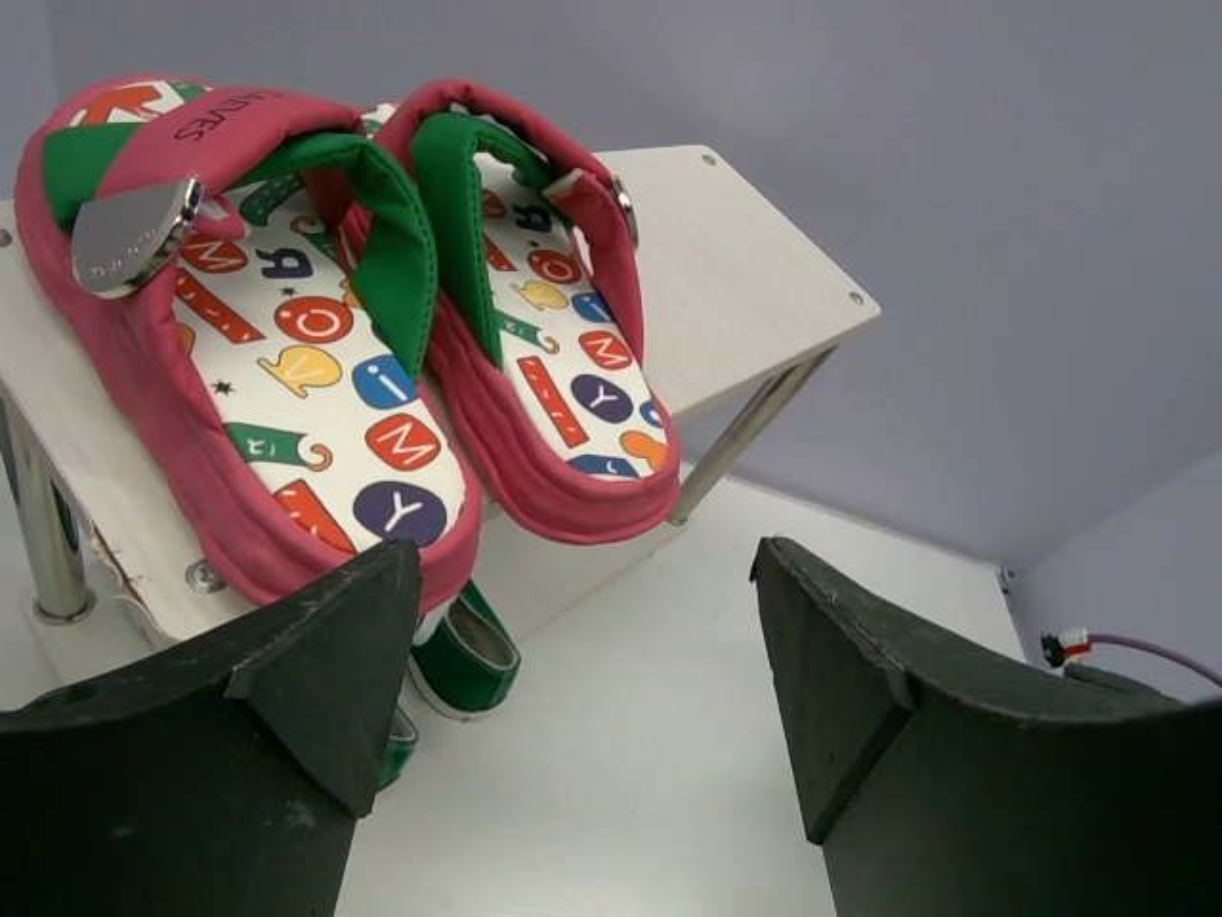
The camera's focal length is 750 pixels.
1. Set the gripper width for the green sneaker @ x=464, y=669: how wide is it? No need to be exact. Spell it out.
Seven centimetres
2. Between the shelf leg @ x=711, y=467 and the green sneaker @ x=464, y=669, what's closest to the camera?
The green sneaker
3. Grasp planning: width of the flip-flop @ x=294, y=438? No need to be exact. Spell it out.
Eleven centimetres
